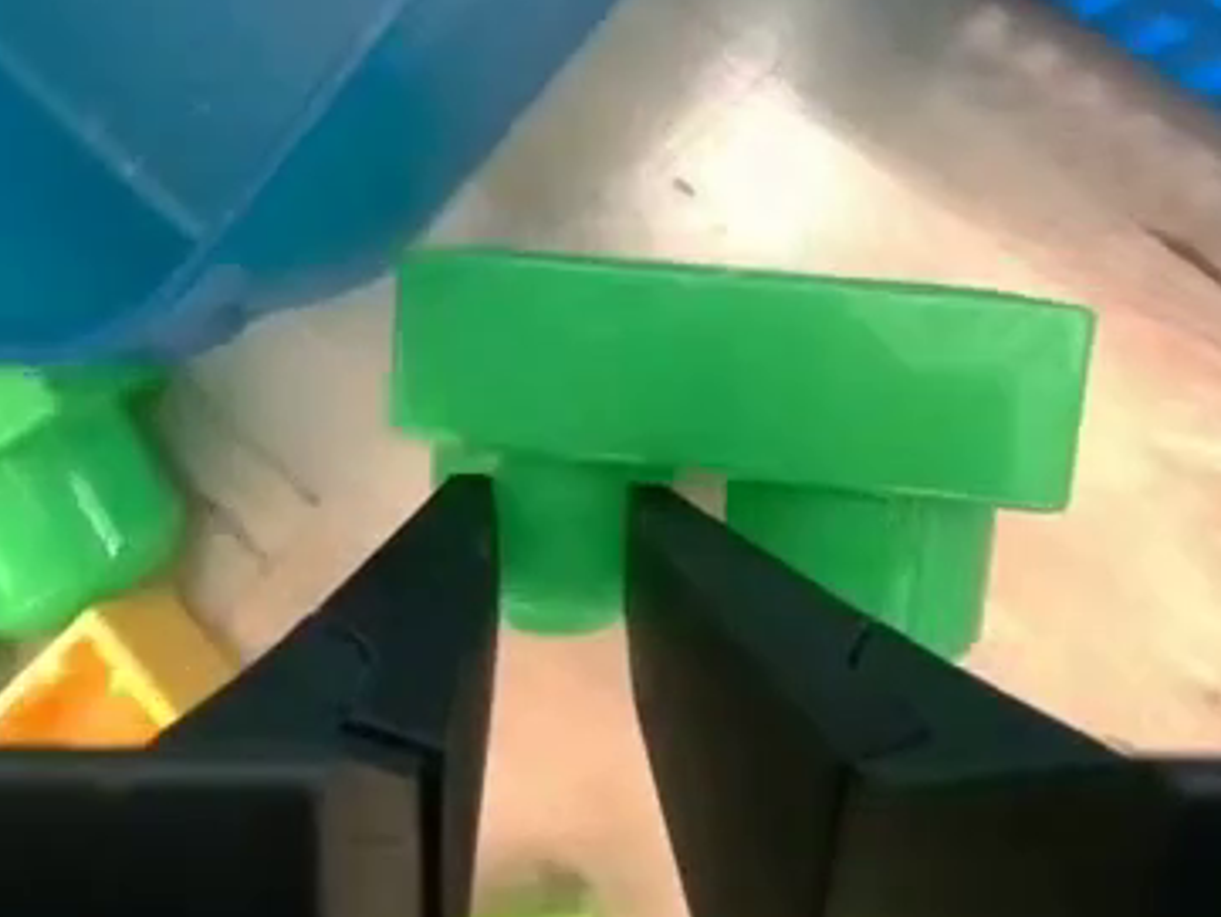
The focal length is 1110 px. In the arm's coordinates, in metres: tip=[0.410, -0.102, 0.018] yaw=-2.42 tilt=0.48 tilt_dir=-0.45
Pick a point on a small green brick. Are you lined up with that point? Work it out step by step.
Small green brick: pixel (745, 380)
Going straight down, the gripper lands at: (564, 526)
Error right in the picture ≈ 0.018 m
Error up in the picture ≈ 0.014 m
Picture right, in the arm's axes = (cos(yaw), sin(yaw)) = (cos(-2.42), sin(-2.42)) = (-0.751, -0.661)
Picture up, in the arm's axes = (-sin(yaw), cos(yaw)) = (0.661, -0.751)
Move = error right × picture right + error up × picture up = 0.018 × (-0.751, -0.661) + 0.014 × (0.661, -0.751) = (-0.004, -0.022) m
Target = tip + move = (0.410, -0.102) + (-0.004, -0.022) = (0.406, -0.124) m
Length of the move = √((-0.004)² + (-0.022)²) = 0.022 m
Lined up (within 0.02 m)? 0.022 ≥ 0.02, so no
